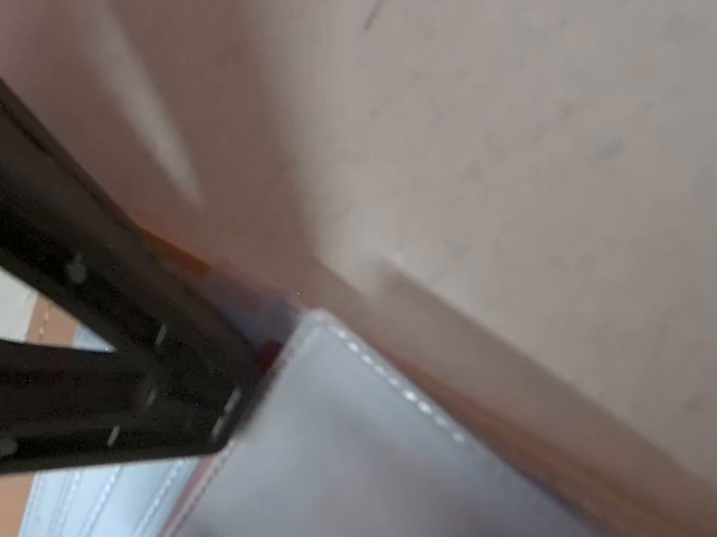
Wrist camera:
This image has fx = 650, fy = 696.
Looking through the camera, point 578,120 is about 8.1 cm away.
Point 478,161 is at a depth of 8.5 cm.
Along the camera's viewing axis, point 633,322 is 8.3 cm out.
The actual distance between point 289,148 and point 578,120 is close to 3.5 cm.
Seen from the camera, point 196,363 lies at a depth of 8.6 cm.
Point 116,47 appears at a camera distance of 10.1 cm.
